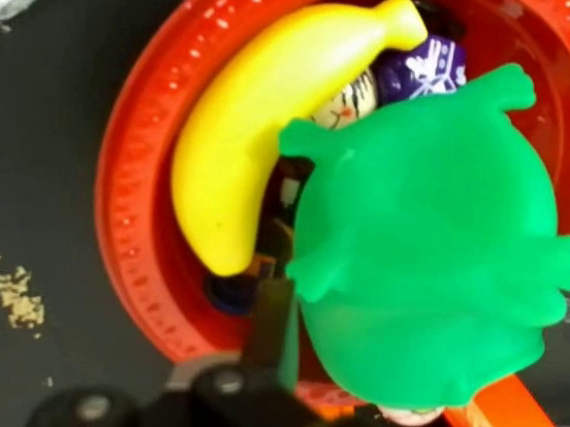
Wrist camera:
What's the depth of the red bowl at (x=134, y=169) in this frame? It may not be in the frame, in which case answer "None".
0.213 m

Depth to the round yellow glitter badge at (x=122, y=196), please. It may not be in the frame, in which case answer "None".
None

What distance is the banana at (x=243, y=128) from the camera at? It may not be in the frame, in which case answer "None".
0.208 m

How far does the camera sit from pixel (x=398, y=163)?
0.190 m

